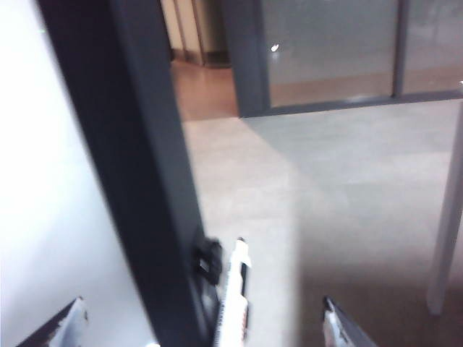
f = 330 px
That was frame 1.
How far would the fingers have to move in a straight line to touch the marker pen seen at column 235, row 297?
approx. 11.8 centimetres
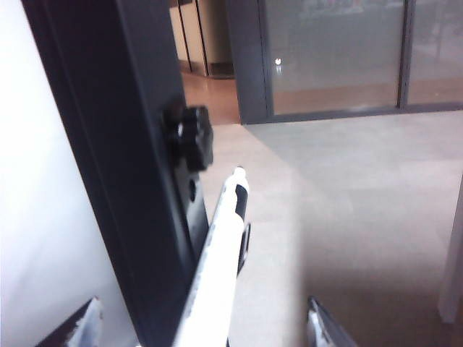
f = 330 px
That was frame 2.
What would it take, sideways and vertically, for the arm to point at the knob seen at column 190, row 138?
0.7 centimetres to the left, 3.6 centimetres up
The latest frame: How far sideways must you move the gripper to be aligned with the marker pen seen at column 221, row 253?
0.3 centimetres to the right
